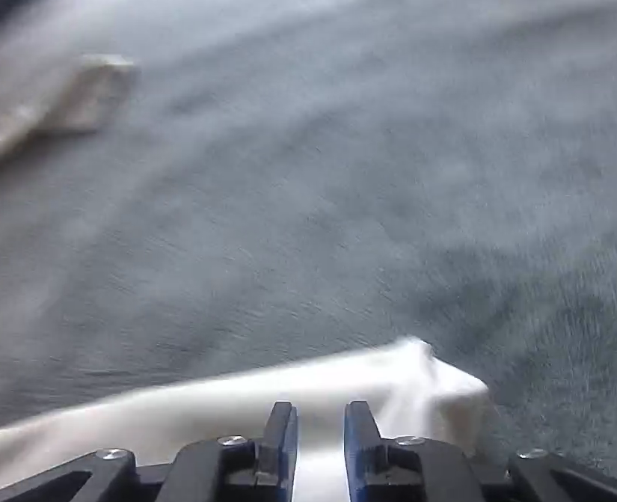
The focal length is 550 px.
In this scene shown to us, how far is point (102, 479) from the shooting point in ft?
0.255

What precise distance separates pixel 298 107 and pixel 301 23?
5.45 inches

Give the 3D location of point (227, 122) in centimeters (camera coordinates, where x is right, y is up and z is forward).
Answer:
(-5.8, 9.3, 39.8)

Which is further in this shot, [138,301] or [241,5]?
[241,5]

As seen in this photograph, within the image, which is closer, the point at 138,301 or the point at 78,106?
the point at 138,301

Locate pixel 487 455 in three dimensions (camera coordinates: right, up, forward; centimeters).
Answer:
(6.3, -7.1, 18.2)

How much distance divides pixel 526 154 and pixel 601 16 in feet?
0.532

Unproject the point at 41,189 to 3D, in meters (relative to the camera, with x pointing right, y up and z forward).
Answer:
(-0.227, 0.055, 0.442)

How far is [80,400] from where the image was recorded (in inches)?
10.51

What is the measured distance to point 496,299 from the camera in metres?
0.224

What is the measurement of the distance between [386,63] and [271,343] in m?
0.228

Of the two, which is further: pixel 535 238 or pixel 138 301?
pixel 138 301

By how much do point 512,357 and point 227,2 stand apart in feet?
1.668

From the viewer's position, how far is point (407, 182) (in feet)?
0.947

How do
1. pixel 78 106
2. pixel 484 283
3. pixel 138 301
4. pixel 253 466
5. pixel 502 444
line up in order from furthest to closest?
pixel 78 106
pixel 138 301
pixel 484 283
pixel 502 444
pixel 253 466

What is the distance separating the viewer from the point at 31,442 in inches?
8.31

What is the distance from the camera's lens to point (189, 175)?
1.211 feet

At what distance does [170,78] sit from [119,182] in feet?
0.449

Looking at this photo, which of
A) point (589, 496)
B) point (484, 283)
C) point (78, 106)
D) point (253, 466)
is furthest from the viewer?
point (78, 106)

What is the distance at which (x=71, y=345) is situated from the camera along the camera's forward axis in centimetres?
29.7

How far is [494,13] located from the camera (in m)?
0.377

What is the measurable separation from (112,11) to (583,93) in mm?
649

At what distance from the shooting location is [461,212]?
0.862ft
